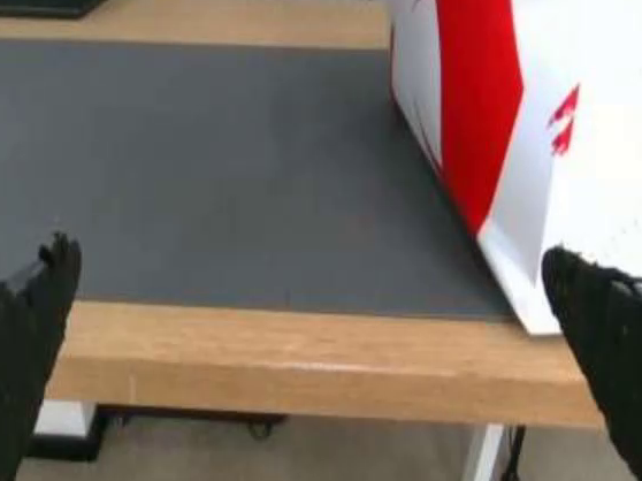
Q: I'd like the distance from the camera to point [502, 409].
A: ~251 mm
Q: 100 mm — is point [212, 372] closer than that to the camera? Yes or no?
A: No
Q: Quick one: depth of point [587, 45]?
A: ~221 mm
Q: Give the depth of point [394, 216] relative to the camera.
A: ~350 mm
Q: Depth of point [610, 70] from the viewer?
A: ~224 mm
